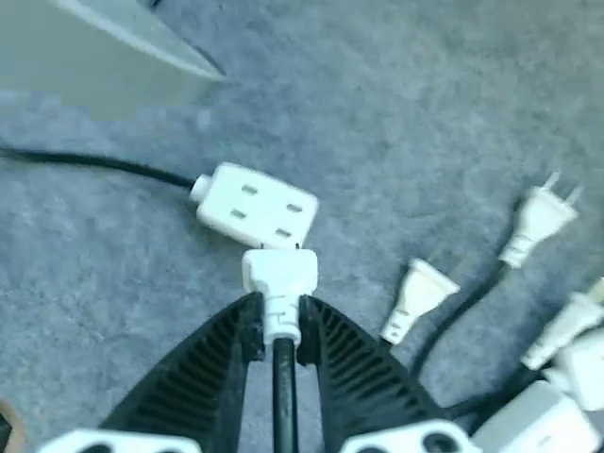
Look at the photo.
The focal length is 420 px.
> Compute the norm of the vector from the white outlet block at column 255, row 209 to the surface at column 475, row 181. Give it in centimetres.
11.0
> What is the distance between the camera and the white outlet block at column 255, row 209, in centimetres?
18.5
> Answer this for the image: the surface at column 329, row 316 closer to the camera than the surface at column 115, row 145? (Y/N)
Y
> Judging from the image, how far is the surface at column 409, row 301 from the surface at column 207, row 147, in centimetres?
12.1
